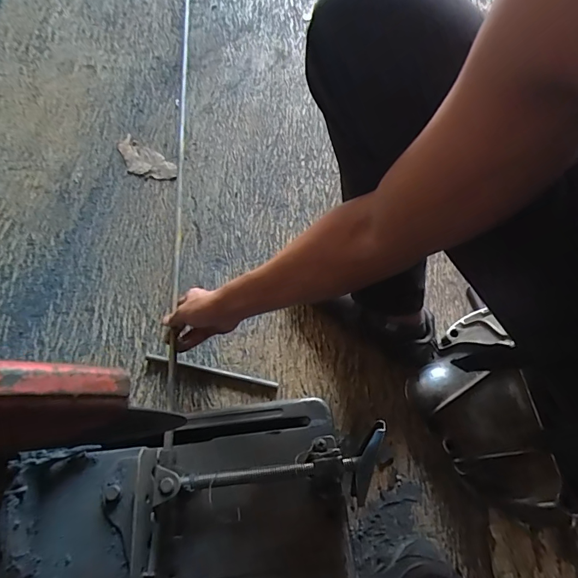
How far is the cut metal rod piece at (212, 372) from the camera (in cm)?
65.2
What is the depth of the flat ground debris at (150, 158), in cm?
83.5
